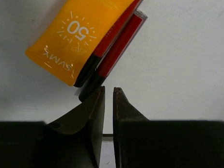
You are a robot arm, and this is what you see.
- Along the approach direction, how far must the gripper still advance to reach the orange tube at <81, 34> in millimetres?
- 22 mm
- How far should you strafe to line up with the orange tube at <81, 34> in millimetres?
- Left 19 mm
